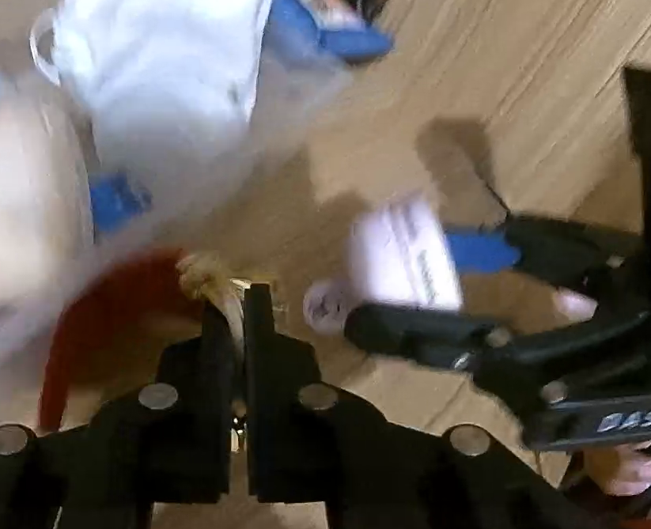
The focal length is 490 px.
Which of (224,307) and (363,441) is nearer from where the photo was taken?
(363,441)

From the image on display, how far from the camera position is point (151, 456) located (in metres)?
0.07

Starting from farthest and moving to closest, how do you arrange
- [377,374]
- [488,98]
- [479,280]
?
[488,98], [479,280], [377,374]

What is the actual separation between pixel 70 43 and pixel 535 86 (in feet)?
1.07

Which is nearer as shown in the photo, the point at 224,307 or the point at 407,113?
the point at 224,307

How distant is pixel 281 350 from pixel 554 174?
33.5 centimetres

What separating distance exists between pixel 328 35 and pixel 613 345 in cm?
25.8

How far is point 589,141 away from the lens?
33.1 cm

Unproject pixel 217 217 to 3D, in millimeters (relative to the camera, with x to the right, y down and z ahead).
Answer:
(-52, -22, 230)

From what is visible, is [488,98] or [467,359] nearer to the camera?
[467,359]

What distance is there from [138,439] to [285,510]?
11.7cm

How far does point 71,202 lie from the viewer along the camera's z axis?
0.351 feet

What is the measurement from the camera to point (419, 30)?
0.37m

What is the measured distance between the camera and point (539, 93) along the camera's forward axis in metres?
0.34

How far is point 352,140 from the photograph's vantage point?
327 millimetres

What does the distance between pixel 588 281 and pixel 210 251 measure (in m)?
0.17

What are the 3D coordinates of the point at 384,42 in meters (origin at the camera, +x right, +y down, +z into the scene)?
(0.052, -0.175, 0.360)

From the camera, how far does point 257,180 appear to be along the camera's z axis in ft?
0.85

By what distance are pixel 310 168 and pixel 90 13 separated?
0.16m

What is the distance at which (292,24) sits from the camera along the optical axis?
291 mm

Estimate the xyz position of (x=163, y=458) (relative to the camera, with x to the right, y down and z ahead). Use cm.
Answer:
(-2.5, 3.3, 7.3)

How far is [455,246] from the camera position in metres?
0.21

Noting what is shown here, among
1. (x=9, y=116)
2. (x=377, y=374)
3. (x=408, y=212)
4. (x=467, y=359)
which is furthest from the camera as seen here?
(x=377, y=374)
